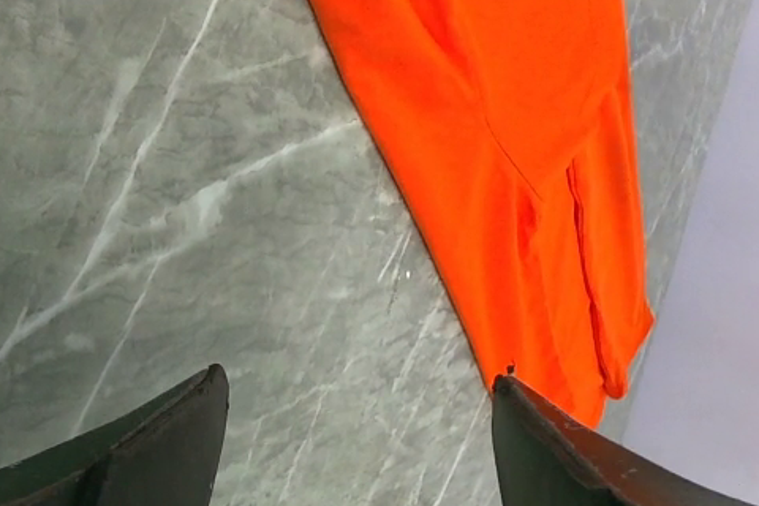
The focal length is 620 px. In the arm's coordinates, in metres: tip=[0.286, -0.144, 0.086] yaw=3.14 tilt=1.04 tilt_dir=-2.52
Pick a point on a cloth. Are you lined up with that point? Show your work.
Cloth: pixel (476, 40)
Where the gripper would land, going straight down: (167, 317)
Offset right in the image ≈ 0.159 m
Offset up in the image ≈ 0.086 m
Image right, in the arm's axes = (cos(yaw), sin(yaw)) = (cos(3.14), sin(3.14)) = (-1.000, 0.002)
Image up, in the arm's axes = (-sin(yaw), cos(yaw)) = (-0.002, -1.000)
Move = offset right × image right + offset up × image up = 0.159 × (-1.000, 0.002) + 0.086 × (-0.002, -1.000) = (-0.159, -0.086) m
Target = tip + move = (0.286, -0.144) + (-0.159, -0.086) = (0.127, -0.230) m
Distance to move = √((-0.159)² + (-0.086)²) = 0.181 m
Lined up (within 0.02 m)? 0.181 ≥ 0.02, so no
